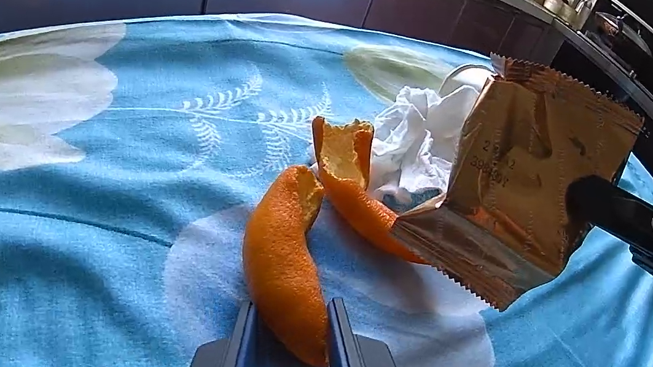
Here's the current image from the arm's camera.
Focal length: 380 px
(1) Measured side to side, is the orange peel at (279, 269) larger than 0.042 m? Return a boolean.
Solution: false
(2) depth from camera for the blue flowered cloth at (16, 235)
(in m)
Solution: 0.119 m
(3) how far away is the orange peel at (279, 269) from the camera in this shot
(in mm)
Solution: 121 mm
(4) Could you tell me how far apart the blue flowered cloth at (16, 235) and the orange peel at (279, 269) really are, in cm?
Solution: 10.3 cm
